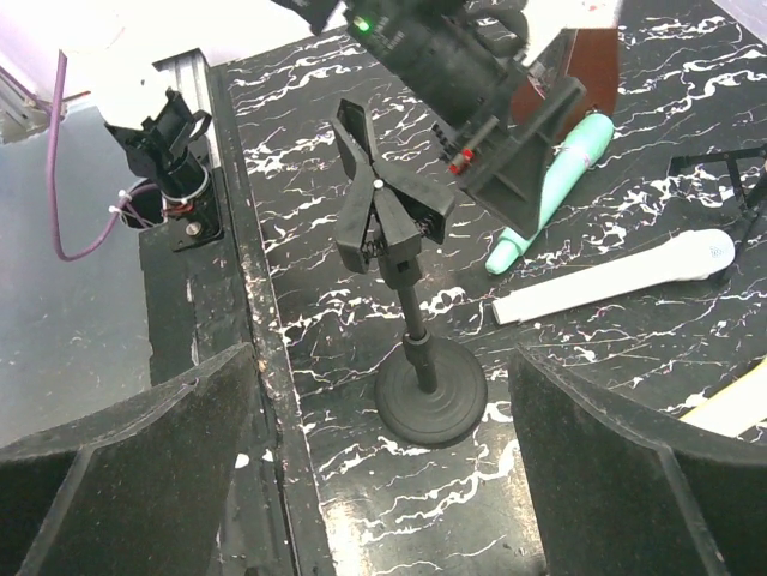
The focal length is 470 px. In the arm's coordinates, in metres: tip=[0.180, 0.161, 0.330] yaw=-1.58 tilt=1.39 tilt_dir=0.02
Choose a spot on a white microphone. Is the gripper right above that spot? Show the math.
White microphone: pixel (696, 255)
Going straight down, the gripper lands at: (431, 490)
Offset right in the picture ≈ 0.261 m
Offset up in the picture ≈ 0.193 m
Picture right, in the arm's axes = (cos(yaw), sin(yaw)) = (cos(-1.58), sin(-1.58)) = (-0.009, -1.000)
Picture up, in the arm's axes = (-sin(yaw), cos(yaw)) = (1.000, -0.009)
Move = offset right * picture right + offset up * picture up = 0.261 * (-0.009, -1.000) + 0.193 * (1.000, -0.009) = (0.191, -0.263) m
Goal = tip + move = (0.180, 0.161) + (0.191, -0.263) = (0.371, -0.102) m
Distance to move = sqrt(0.191^2 + (-0.263)^2) = 0.325 m
Lined up (within 0.02 m)? 0.325 >= 0.02, so no
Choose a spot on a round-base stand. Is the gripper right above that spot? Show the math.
Round-base stand: pixel (438, 419)
Going straight down, the gripper lands at: (431, 490)
Offset right in the picture ≈ 0.009 m
Offset up in the picture ≈ 0.061 m
Picture right, in the arm's axes = (cos(yaw), sin(yaw)) = (cos(-1.58), sin(-1.58)) = (-0.009, -1.000)
Picture up, in the arm's axes = (-sin(yaw), cos(yaw)) = (1.000, -0.009)
Move = offset right * picture right + offset up * picture up = 0.009 * (-0.009, -1.000) + 0.061 * (1.000, -0.009) = (0.061, -0.010) m
Goal = tip + move = (0.180, 0.161) + (0.061, -0.010) = (0.241, 0.151) m
Distance to move = sqrt(0.061^2 + (-0.010)^2) = 0.062 m
Lined up (within 0.02 m)? 0.062 >= 0.02, so no
